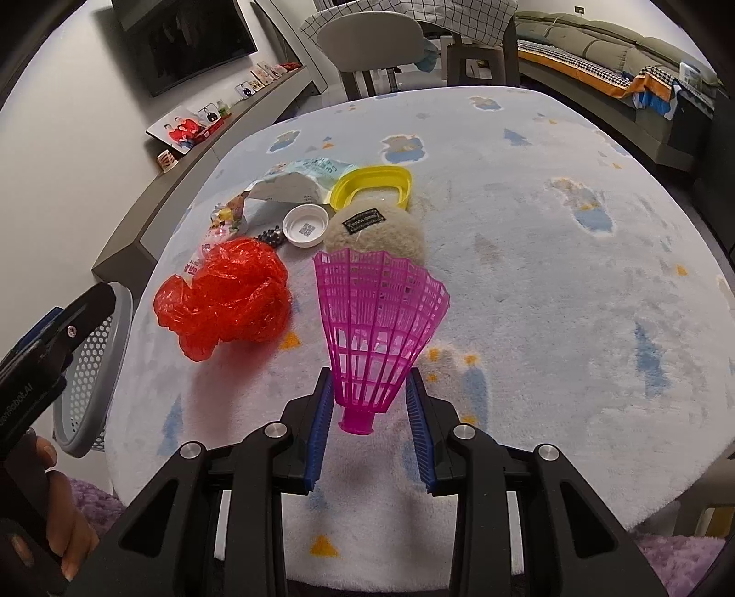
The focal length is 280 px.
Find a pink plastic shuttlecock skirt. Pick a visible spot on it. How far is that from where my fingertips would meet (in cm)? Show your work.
Where the fingertips would meet: pixel (371, 391), depth ≈ 12.9 cm
Pink plastic shuttlecock skirt: pixel (381, 305), depth ≈ 10.0 cm
Ahead = object depth - fingertip depth = 10.0 - 12.9 = -2.9 cm
Right of the fingertips ≈ 0.3 cm
Down from the fingertips ≈ -3.9 cm
Distance = √(ahead² + right² + down²) = √((-2.9)² + 0.3² + (-3.9)²) = 4.9 cm
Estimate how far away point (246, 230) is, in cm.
27.3
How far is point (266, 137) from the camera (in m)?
0.45
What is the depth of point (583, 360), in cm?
13.3
